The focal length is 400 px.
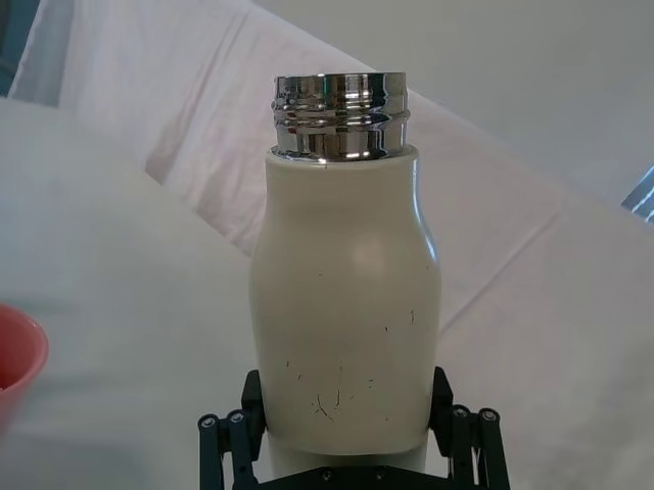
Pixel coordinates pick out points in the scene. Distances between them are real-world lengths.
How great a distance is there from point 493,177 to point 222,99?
431mm

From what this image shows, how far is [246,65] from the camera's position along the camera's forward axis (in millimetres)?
619

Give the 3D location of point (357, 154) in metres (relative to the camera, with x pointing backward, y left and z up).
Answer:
(-0.112, -0.007, 0.027)

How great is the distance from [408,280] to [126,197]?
0.53 metres

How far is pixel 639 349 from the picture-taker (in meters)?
0.45

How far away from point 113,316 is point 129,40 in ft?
1.91

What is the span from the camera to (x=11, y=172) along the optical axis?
1.532 ft

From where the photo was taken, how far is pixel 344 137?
0.11m

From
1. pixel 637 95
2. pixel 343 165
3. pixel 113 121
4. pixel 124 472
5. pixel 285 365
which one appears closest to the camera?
pixel 343 165

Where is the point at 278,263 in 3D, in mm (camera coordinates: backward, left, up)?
(-126, 16, -4)

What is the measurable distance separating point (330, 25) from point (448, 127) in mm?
388

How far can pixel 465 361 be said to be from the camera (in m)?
0.52

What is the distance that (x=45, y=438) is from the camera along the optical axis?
243mm

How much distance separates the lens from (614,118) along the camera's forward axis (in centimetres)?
61.1

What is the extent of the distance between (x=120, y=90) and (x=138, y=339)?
1.900ft

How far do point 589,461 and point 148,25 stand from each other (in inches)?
36.24

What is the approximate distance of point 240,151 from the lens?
63.9cm

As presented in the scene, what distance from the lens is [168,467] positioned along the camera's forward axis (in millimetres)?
265

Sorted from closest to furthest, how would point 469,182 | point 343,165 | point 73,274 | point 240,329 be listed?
1. point 343,165
2. point 73,274
3. point 240,329
4. point 469,182

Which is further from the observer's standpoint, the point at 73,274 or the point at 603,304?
the point at 603,304

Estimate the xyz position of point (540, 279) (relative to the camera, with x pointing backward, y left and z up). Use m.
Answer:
(-0.477, -0.250, -0.033)

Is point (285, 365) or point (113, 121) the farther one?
point (113, 121)

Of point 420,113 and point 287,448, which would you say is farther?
point 420,113
